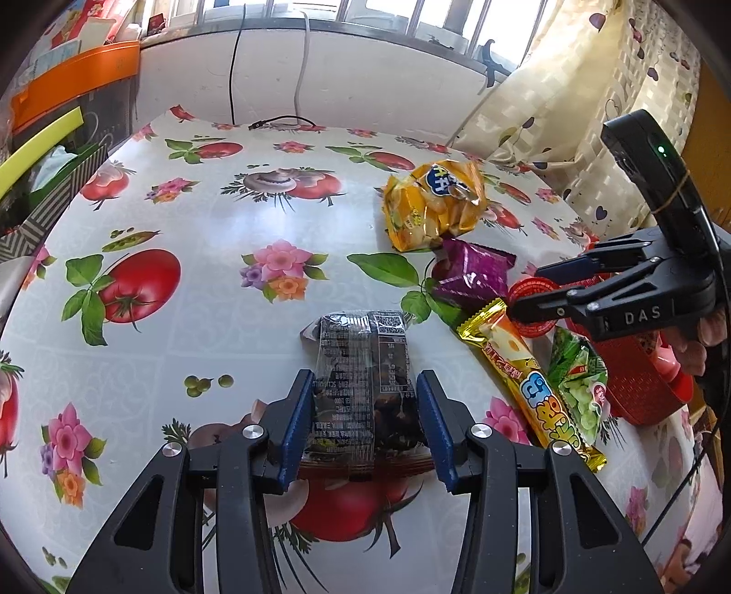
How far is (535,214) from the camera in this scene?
379mm

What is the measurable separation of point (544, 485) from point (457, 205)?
19.3 centimetres

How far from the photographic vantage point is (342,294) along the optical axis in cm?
17.4

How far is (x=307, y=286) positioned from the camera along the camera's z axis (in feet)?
0.565

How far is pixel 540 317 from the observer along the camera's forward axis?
15.5 cm

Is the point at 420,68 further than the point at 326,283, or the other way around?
the point at 420,68

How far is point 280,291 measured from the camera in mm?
165

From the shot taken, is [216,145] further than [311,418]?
Yes

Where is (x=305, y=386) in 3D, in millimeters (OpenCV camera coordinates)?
(-21, 30, 100)

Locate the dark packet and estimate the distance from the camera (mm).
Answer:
[361,366], 112 mm

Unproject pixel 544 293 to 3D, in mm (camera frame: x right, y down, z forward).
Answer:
(114, -9, 151)

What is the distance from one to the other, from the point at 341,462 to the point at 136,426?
10.0 cm

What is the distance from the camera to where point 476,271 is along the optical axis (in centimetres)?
17.6

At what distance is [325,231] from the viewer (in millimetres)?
212

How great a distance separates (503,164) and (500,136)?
0.073m

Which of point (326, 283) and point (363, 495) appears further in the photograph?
point (326, 283)

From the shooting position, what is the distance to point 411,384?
0.113 m

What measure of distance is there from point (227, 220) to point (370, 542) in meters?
0.231
